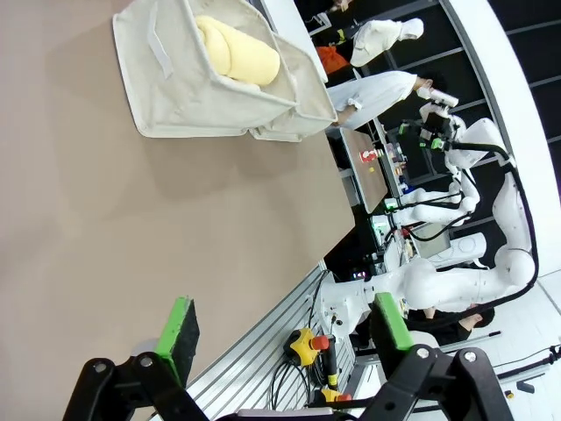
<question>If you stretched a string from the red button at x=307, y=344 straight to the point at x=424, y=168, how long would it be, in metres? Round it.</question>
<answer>3.81 metres</answer>
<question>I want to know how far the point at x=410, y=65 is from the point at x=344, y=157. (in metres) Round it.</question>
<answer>2.28 metres</answer>
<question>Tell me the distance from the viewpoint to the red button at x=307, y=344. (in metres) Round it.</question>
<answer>0.79 metres</answer>
